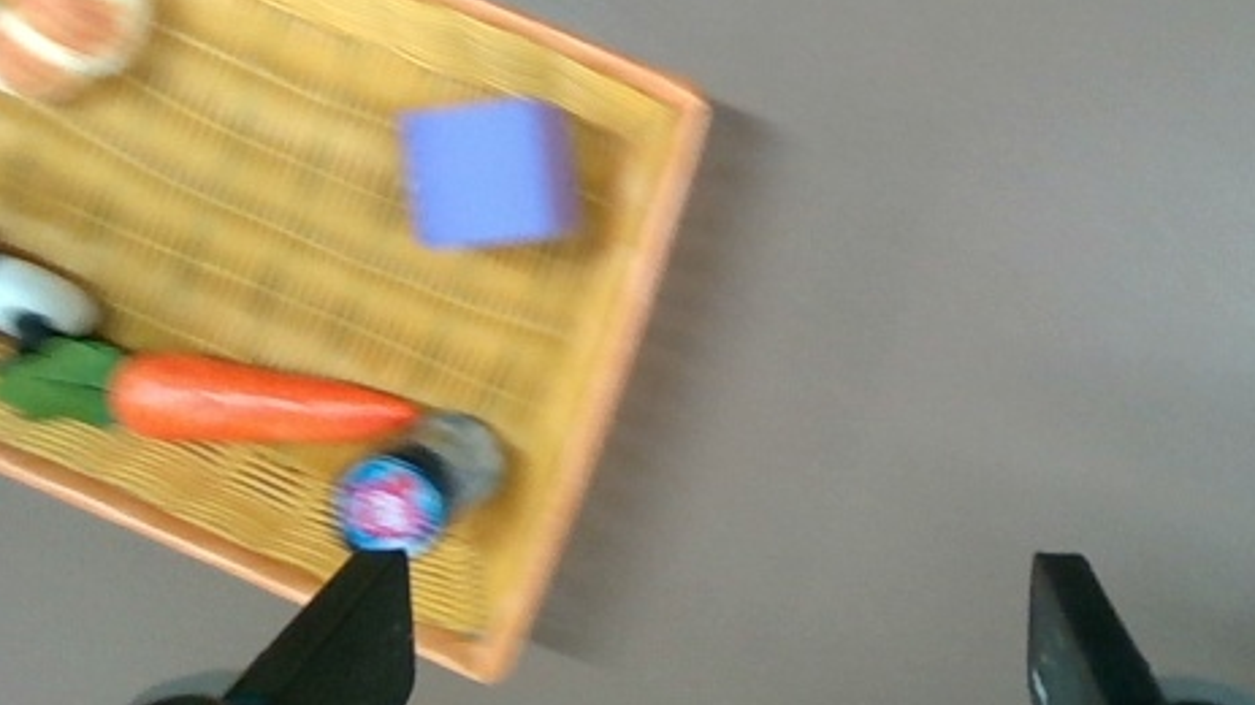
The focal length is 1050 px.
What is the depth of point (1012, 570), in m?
0.527
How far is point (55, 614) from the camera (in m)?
0.539
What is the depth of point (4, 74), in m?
0.490
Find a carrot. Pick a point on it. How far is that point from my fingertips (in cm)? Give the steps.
Where the fingertips would meet: pixel (720, 615), depth ≈ 16.4 cm
Carrot: pixel (250, 397), depth ≈ 50.4 cm
Forward = object depth − fingertip depth = 50.4 − 16.4 = 34.0 cm
Right of the fingertips ≈ -24.8 cm
Down from the fingertips ≈ 2.4 cm
Distance = √(forward² + right² + down²) = √(34.0² + (-24.8)² + 2.4²) = 42.2 cm
